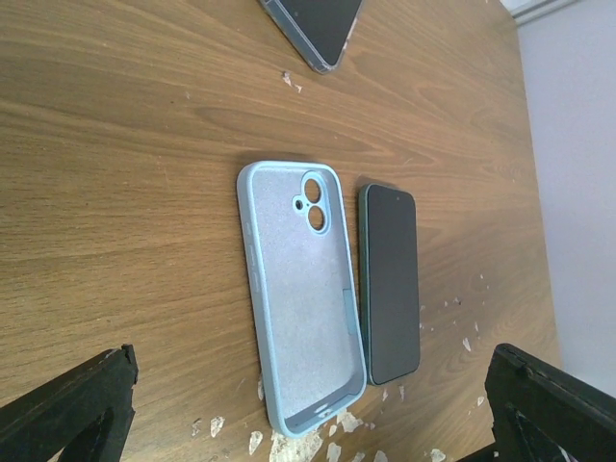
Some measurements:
object length the phone case at pixel [300, 269] (mm) = 150
depth order the dark-rimmed phone at pixel [388, 221] vs the phone case at pixel [300, 269] - farther = dark-rimmed phone
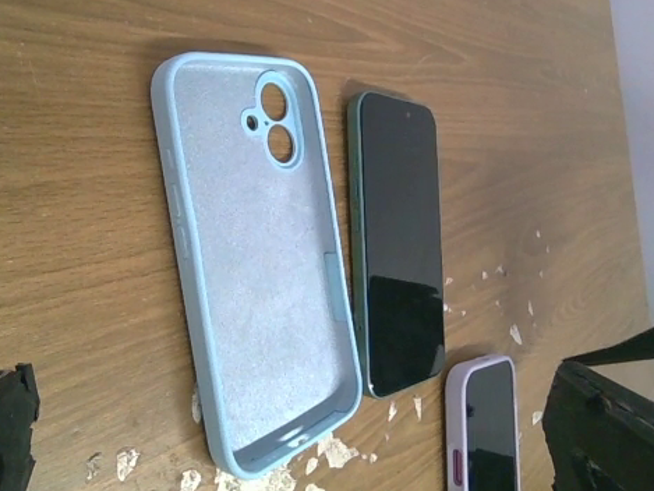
object length the case at pixel [253, 216] (mm) = 150
depth order the white-rimmed phone at pixel [483, 409] vs the case at pixel [253, 216] - farther = white-rimmed phone
